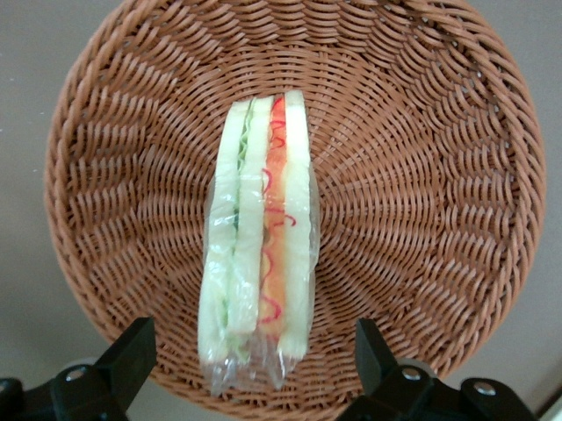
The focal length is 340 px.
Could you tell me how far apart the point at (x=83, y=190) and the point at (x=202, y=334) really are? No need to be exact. 14 cm
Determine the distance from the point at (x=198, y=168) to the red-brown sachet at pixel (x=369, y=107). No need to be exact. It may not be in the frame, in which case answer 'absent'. absent
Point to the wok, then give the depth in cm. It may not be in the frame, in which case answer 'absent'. absent
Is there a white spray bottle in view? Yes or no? No
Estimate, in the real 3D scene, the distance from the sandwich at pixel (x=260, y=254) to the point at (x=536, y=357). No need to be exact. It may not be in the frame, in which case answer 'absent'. 27 cm
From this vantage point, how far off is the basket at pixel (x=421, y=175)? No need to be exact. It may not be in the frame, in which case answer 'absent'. 23 cm
